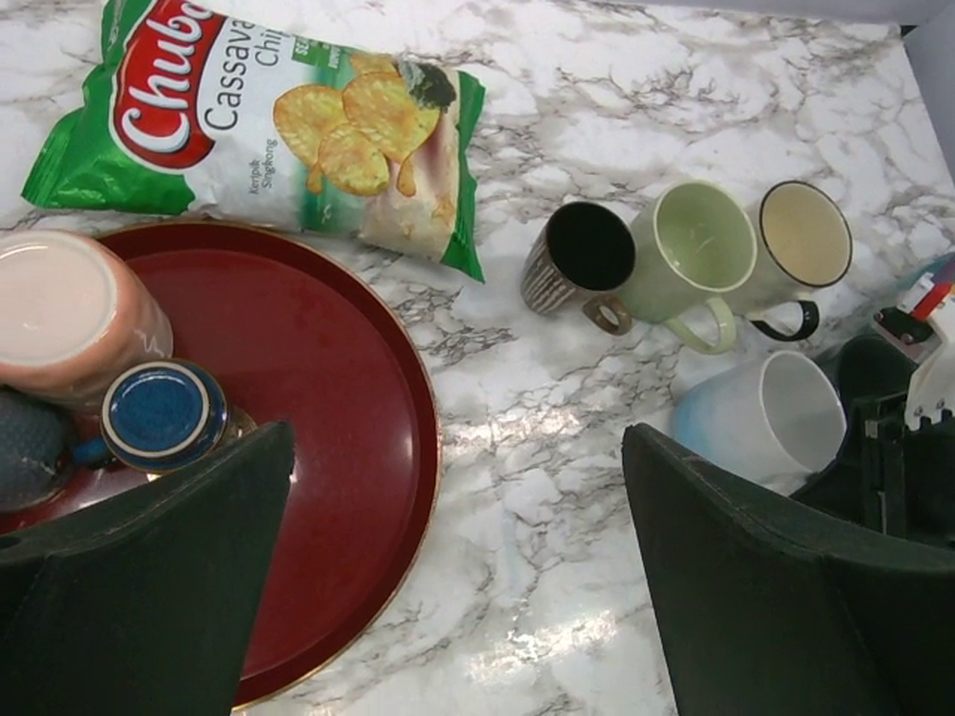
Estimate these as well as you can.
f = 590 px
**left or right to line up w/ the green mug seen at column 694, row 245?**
Looks like right.

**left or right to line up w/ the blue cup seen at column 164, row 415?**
Looks like left.

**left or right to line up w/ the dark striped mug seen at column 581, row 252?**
Looks like right.

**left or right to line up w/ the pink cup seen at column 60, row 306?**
Looks like left.

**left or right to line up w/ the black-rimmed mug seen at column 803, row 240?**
Looks like right.

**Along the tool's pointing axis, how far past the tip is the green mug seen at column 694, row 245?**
It's 0.301 meters.

